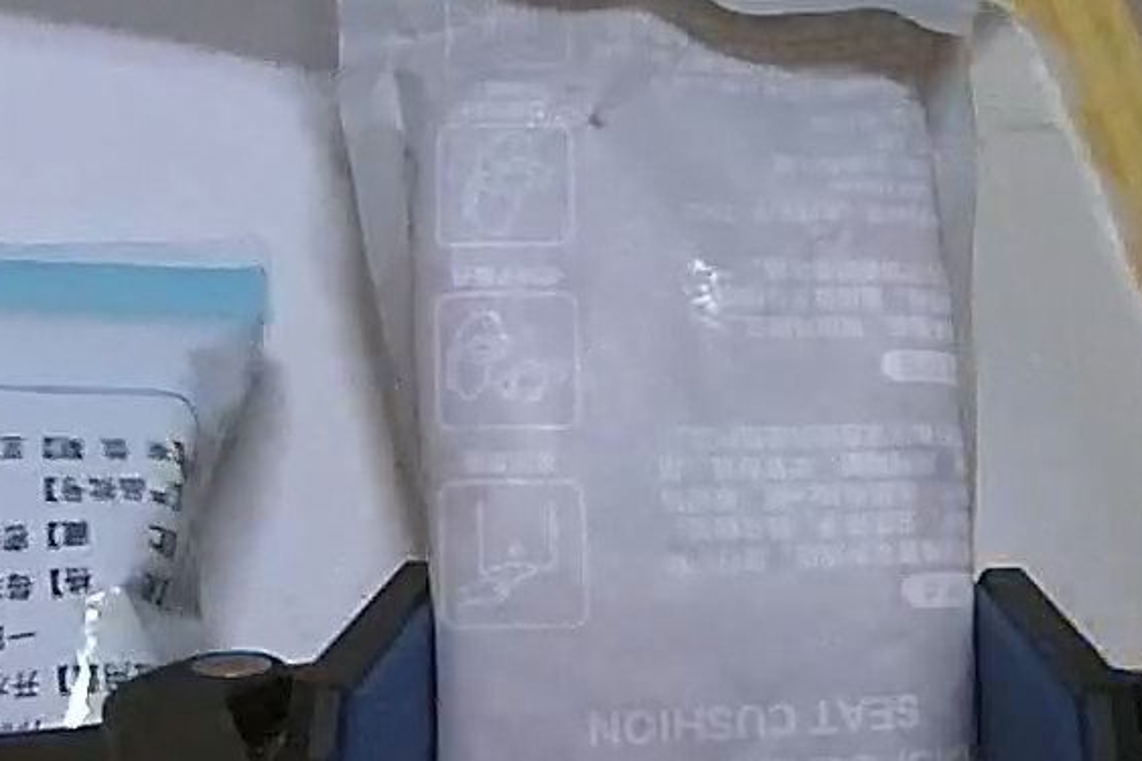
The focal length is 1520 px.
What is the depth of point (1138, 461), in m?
0.220
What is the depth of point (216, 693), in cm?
9.8
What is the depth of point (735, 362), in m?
0.139
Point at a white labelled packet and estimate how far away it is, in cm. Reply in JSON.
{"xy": [668, 171], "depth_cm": 14.4}
